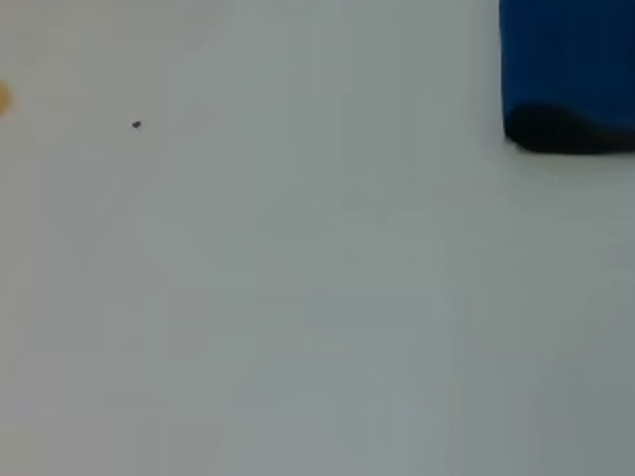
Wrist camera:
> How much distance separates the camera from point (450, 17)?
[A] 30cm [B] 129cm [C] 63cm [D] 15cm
C
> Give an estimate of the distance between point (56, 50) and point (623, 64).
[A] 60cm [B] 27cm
B
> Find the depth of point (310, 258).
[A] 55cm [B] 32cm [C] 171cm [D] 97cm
A
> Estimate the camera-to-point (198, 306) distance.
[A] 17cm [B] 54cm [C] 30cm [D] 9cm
B
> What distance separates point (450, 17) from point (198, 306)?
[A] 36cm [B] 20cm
B
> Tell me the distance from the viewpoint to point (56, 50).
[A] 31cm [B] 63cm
B
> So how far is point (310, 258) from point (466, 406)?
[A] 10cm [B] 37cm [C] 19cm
A
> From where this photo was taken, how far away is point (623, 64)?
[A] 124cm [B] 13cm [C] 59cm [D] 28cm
C
